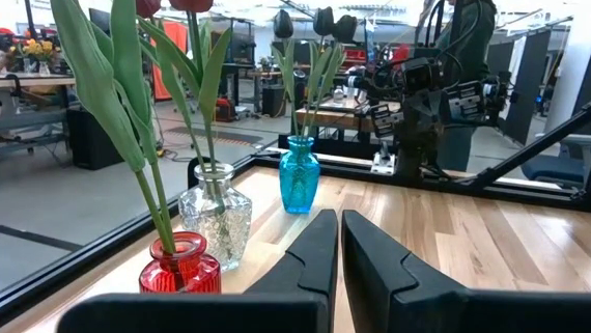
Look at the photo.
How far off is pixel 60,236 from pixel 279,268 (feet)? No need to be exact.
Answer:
8
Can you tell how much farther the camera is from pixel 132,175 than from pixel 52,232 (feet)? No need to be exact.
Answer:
3
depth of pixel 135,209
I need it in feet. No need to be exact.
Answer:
8
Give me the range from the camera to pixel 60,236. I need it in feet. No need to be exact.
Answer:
7
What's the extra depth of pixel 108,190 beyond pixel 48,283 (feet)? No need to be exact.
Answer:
8
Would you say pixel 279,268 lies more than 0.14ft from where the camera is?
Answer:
yes
